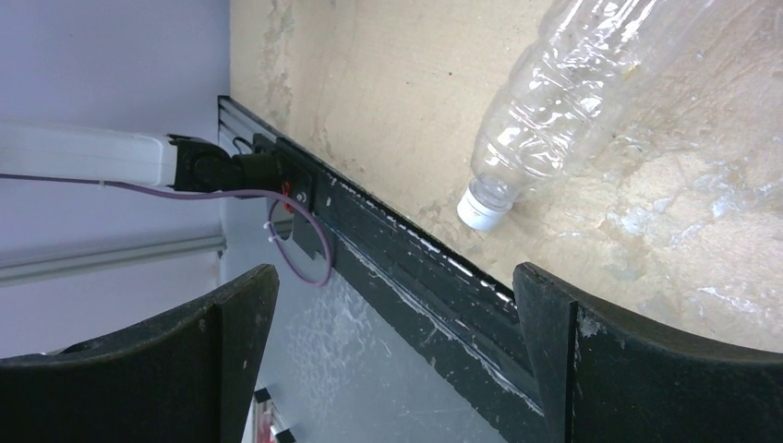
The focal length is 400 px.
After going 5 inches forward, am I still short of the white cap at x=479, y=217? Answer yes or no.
no
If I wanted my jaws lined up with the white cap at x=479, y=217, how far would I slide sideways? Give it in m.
0.055 metres right
